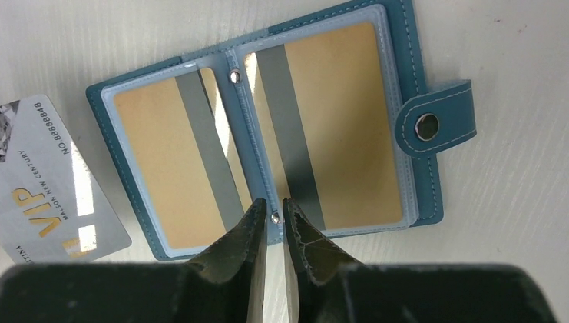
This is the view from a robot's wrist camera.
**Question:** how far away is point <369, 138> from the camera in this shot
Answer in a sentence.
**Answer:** In camera coordinates, point <369, 138> has a depth of 14.0 centimeters.

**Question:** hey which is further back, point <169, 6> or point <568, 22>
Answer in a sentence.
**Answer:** Of point <169, 6> and point <568, 22>, the one sitting further away is point <169, 6>.

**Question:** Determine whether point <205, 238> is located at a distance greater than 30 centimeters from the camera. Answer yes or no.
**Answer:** no

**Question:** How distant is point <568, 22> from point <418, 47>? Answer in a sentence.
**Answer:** A string stretched from point <418, 47> to point <568, 22> would measure 5.3 centimeters.

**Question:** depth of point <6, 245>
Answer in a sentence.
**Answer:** Point <6, 245> lies at roughly 15.6 centimeters from the camera.

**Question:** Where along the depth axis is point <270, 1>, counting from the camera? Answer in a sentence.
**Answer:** The distance between the lens and point <270, 1> is 14.2 centimeters.

